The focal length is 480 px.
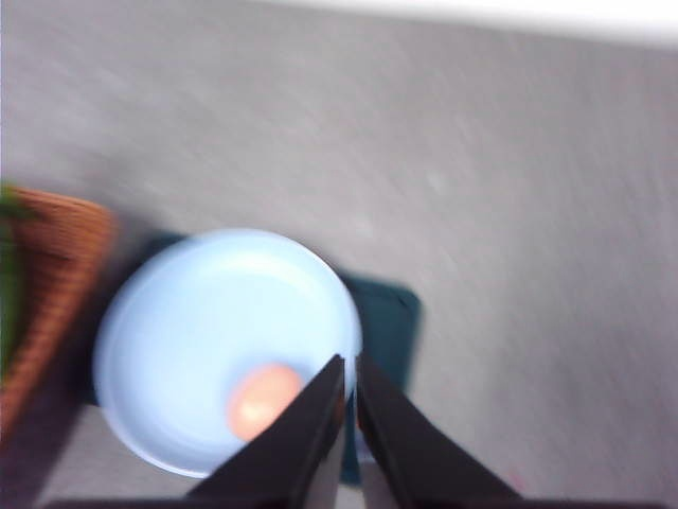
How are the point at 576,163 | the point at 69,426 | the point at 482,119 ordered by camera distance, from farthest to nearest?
1. the point at 482,119
2. the point at 576,163
3. the point at 69,426

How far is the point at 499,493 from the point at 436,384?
0.332m

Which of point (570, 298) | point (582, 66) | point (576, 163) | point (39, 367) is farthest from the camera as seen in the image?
point (582, 66)

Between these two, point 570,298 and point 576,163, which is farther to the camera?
point 576,163

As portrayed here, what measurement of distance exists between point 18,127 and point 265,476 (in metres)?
0.650

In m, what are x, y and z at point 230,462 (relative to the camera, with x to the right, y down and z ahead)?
(-0.018, 0.032, 0.074)

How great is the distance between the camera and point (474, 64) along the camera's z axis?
606 millimetres

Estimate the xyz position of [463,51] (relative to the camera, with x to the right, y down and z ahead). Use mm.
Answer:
(149, -260, 621)

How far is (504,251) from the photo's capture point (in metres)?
0.454

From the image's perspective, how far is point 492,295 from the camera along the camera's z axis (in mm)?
429

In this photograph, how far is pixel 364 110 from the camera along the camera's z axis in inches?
22.32

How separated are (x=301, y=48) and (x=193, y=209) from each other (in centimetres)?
28.4

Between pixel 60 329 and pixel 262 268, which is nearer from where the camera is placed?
pixel 60 329

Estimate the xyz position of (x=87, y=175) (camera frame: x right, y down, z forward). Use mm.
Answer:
(-282, -84, 522)

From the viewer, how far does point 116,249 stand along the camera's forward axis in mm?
467

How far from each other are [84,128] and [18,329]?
0.893 feet

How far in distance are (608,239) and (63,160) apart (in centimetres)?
57.7

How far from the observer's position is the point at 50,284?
1.422 ft

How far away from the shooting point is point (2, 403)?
322 mm

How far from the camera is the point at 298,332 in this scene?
40.6 centimetres

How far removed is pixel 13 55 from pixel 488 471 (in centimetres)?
80.3

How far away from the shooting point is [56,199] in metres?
0.415

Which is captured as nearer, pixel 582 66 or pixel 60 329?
pixel 60 329
